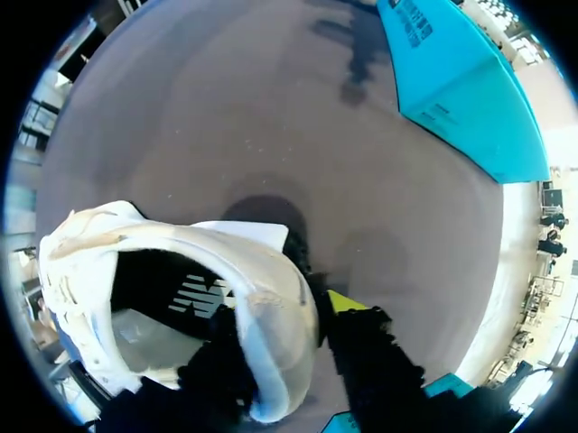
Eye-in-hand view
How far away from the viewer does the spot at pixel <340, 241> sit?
0.156 m or so.
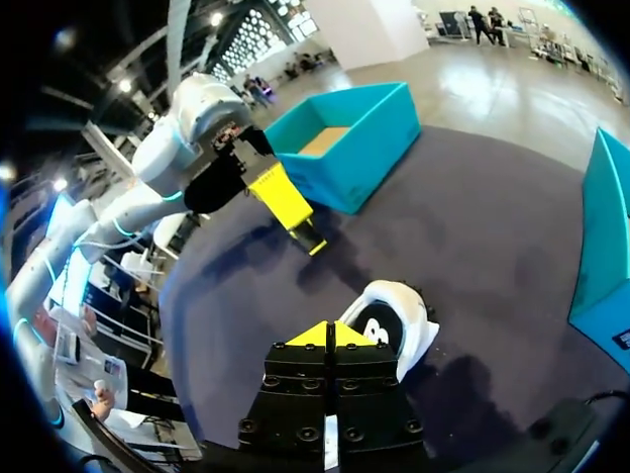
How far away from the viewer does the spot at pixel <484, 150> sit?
0.310 m or so.
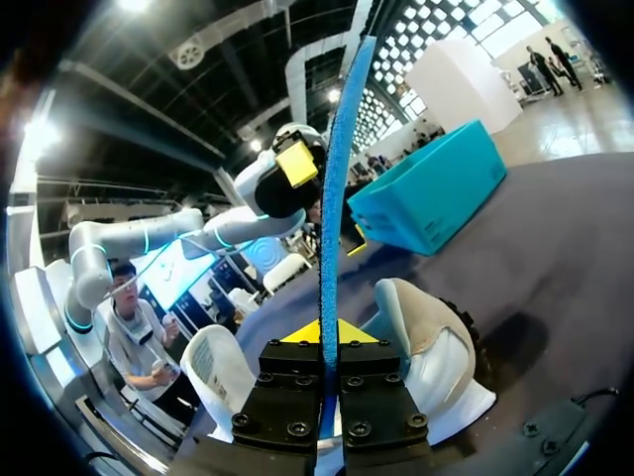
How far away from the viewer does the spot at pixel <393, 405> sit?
0.052 m or so.
